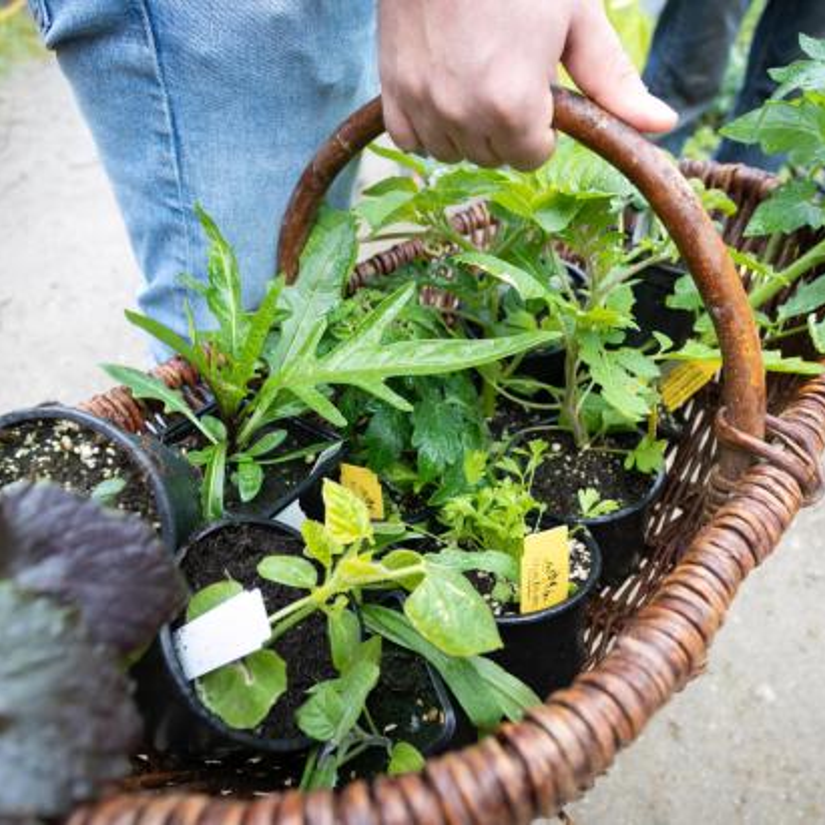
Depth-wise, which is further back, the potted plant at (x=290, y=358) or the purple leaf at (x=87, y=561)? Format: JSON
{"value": "potted plant"}
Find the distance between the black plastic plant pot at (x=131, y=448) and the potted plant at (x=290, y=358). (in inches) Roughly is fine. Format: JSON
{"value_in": 4}
